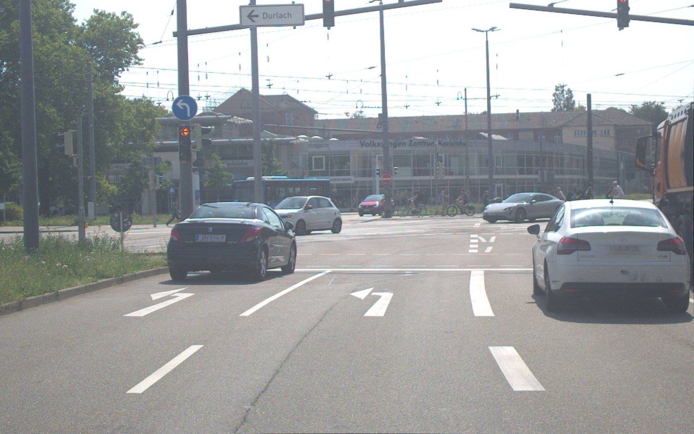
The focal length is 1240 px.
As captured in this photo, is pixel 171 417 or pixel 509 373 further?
pixel 509 373

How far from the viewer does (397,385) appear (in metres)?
10.0

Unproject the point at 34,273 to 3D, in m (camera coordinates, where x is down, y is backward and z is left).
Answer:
(0.83, -17.00, 4.26)

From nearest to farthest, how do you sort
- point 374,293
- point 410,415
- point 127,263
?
point 410,415 < point 374,293 < point 127,263

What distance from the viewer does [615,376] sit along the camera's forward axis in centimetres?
1043

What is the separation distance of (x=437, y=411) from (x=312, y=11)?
68.1 ft

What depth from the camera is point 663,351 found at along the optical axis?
12.1 metres

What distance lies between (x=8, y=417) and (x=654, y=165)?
1903cm

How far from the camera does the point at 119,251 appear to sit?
25354mm

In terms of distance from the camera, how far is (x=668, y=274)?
1511 cm

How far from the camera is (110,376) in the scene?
10.4 m

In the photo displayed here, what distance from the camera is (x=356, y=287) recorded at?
20.3 metres

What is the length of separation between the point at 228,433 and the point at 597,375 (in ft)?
12.7

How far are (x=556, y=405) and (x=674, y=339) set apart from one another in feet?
14.5

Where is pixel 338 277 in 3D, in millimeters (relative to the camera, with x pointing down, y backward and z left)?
(1185, -22568, 105)

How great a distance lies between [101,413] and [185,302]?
8.73 metres

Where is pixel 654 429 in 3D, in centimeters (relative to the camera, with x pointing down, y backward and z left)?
(143, -822, -205)

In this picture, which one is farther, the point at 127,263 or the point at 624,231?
the point at 127,263

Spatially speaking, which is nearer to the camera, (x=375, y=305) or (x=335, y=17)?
(x=375, y=305)

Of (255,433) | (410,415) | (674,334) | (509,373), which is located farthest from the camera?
(674,334)

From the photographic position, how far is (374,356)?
11.7 m

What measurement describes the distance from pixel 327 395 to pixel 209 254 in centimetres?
1225

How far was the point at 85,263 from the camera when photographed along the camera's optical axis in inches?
804
